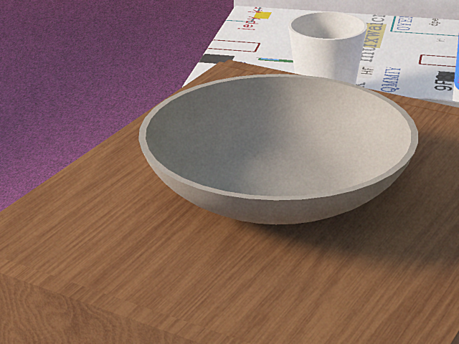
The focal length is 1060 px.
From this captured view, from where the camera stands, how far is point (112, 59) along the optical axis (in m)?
3.40

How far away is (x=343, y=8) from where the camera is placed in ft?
4.95

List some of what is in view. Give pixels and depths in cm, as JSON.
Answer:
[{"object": "cup", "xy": [328, 51], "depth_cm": 114.6}]

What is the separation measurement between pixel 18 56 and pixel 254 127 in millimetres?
3032

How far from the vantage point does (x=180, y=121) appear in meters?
0.49

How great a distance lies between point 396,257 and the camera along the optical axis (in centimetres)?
42.5

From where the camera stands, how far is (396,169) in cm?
42.8

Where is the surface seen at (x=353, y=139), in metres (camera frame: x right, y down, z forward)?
(0.058, -0.015, 0.493)

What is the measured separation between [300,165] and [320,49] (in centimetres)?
67.6

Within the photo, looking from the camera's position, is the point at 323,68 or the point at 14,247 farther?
the point at 323,68

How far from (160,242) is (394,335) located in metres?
0.11

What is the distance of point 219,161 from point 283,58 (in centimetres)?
85.8

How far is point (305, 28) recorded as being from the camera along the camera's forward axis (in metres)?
1.21

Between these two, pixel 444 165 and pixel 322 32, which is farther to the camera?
pixel 322 32

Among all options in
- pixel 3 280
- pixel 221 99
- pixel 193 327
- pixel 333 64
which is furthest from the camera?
pixel 333 64

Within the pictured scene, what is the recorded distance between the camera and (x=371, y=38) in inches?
54.65

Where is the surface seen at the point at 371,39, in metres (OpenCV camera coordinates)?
(0.186, -0.173, 1.384)

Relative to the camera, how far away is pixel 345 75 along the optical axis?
1170 mm
